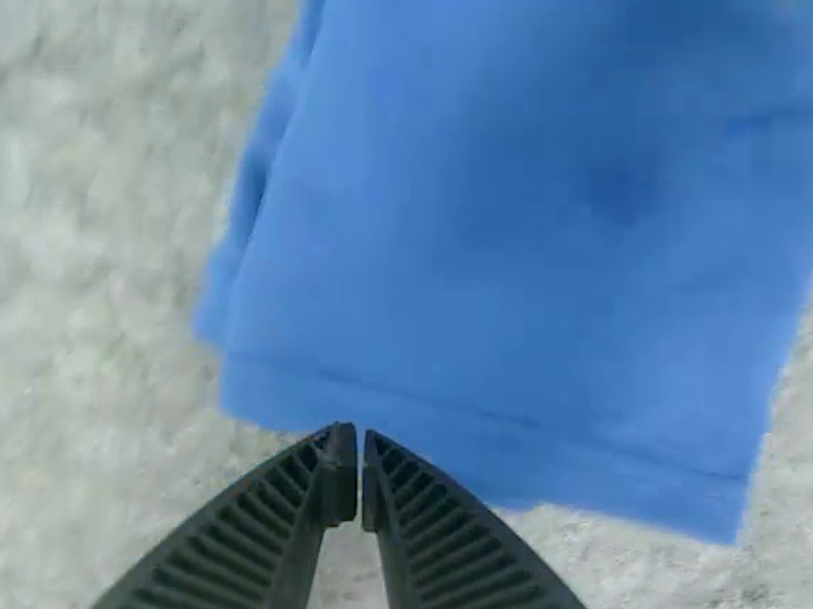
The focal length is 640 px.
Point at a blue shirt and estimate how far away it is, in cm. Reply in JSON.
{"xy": [543, 241], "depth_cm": 17.1}
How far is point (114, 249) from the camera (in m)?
0.229
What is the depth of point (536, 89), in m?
0.165
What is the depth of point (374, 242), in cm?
16.7
